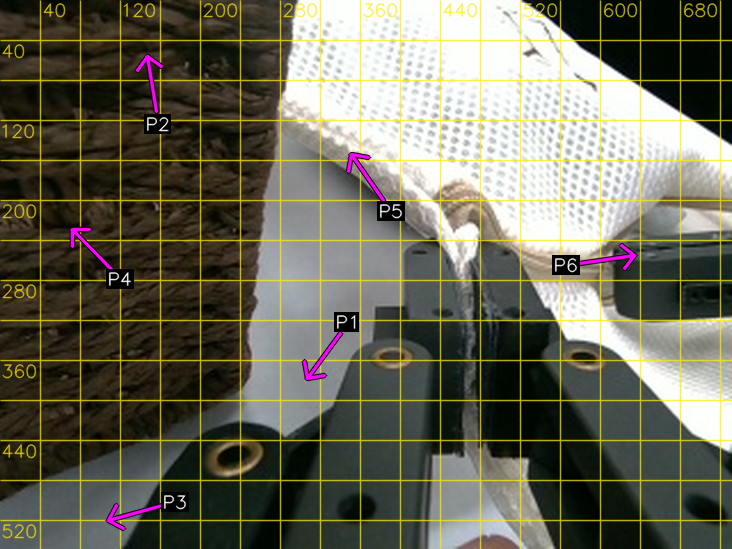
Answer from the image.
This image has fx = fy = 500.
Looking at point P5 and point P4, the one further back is point P5.
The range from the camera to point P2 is 6 centimetres.
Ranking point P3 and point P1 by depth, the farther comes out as point P1.
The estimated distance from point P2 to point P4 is 3 centimetres.
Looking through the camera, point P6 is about 16 centimetres away.
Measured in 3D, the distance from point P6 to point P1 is 11 centimetres.
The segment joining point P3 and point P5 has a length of 10 centimetres.
